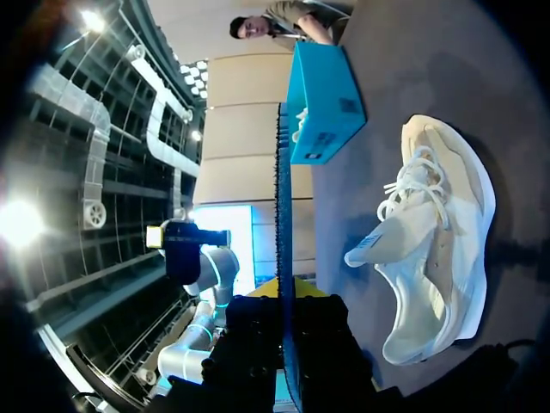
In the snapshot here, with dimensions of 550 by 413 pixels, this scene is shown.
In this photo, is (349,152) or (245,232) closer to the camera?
(349,152)

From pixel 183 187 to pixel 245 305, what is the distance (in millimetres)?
7702

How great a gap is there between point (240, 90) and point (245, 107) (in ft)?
0.90

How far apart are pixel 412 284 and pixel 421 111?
243 millimetres

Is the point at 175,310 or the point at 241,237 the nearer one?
the point at 241,237

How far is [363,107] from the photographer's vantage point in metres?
0.35

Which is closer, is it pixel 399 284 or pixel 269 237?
pixel 399 284

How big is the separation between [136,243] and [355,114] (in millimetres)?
6343

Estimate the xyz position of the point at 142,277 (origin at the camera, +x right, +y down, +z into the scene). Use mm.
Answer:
(-4646, 2107, 4124)

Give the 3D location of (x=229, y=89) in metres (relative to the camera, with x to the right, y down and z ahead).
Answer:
(-0.821, -1.726, 2.029)

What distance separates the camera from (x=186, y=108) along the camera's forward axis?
5490mm

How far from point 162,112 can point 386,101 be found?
6.54 metres

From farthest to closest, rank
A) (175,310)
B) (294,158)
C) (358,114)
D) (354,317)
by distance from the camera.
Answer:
(175,310)
(294,158)
(354,317)
(358,114)

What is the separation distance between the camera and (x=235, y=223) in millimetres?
1828

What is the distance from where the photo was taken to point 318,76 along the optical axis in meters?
0.35

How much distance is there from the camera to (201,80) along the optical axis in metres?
4.44

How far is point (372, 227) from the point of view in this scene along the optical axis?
1.239 feet

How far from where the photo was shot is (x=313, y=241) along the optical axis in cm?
211.6

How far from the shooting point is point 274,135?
2202 millimetres

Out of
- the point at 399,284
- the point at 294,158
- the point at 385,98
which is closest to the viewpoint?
the point at 399,284

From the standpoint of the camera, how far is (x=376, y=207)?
0.36 metres

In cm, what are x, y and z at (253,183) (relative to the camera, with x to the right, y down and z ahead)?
(-38.3, -32.1, 204.0)

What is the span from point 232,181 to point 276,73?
1.68 meters
